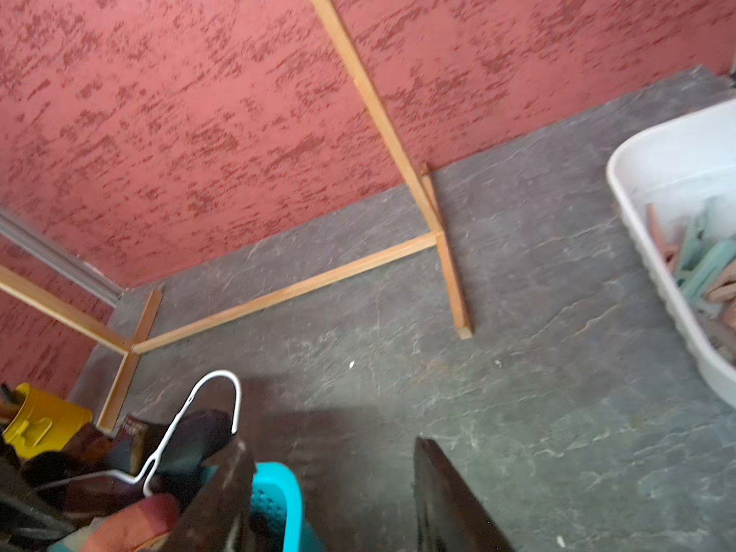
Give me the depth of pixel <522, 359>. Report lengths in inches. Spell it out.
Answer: fourteen inches
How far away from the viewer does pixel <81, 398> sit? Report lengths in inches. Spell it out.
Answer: twenty-six inches
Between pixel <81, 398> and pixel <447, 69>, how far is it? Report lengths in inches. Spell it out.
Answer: thirty-three inches
